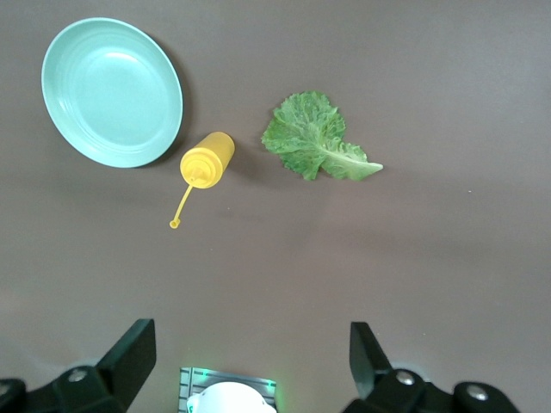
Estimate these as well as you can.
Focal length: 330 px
From the wrist camera's view, if the gripper slides right, is it moving away from or toward the lettuce leaf @ x=305, y=132?
Answer: Toward.
Suppose the yellow squeeze bottle @ x=203, y=163 is moved to where the lettuce leaf @ x=305, y=132 now sits. Which way does it go in the image, right or left?
Answer: Right.
